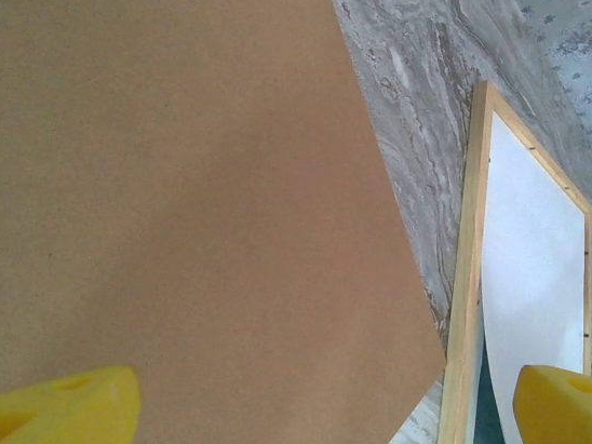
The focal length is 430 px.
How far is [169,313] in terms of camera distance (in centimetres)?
18.6

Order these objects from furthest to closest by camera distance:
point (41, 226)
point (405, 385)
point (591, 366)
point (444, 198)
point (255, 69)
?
1. point (591, 366)
2. point (444, 198)
3. point (405, 385)
4. point (255, 69)
5. point (41, 226)

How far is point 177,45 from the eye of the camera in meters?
0.201

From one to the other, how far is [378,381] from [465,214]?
17.4 centimetres

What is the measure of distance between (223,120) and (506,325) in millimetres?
338

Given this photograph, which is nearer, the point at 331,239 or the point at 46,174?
the point at 46,174

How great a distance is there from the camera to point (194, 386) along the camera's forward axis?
0.190 metres

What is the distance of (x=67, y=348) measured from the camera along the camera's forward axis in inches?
6.30

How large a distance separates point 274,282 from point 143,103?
10.6 cm

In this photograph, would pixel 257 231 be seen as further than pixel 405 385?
No

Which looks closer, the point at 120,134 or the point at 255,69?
the point at 120,134

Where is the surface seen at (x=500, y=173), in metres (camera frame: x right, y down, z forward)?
(0.205, -0.049, 0.413)

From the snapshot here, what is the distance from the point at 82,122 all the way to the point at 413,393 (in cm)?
26.2

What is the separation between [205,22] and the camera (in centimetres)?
21.2

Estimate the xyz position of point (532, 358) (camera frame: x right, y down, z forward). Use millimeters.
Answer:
(251, 145, 431)

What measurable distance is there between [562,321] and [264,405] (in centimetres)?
44.7

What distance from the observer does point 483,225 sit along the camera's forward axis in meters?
0.365

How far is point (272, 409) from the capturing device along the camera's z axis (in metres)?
0.216

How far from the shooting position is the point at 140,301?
0.179m

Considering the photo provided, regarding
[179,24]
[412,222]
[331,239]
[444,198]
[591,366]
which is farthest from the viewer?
[591,366]

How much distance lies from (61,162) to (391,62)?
0.799 feet

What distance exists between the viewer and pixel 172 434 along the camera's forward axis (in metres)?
0.181

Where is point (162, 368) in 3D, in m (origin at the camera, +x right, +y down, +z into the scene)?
(-0.057, 0.062, 0.182)
